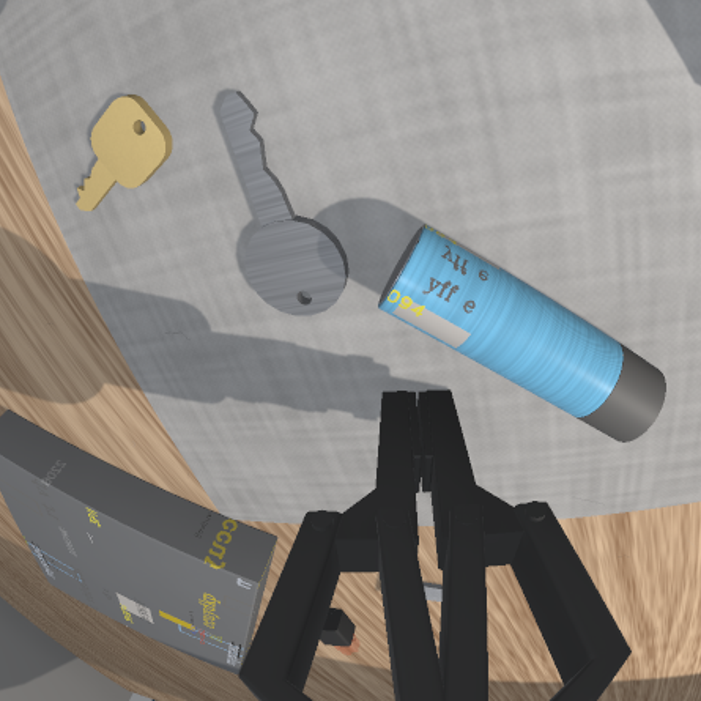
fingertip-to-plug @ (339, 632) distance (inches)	6
